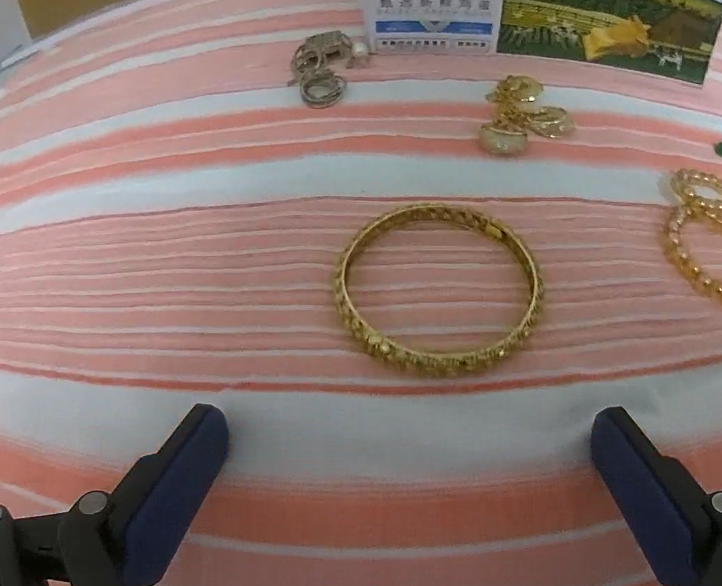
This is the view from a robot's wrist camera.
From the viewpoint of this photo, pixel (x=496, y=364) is 12.0 centimetres away.
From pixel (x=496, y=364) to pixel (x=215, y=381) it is 8.4 centimetres.
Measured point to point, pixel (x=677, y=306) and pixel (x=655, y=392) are 3.9 centimetres apart.
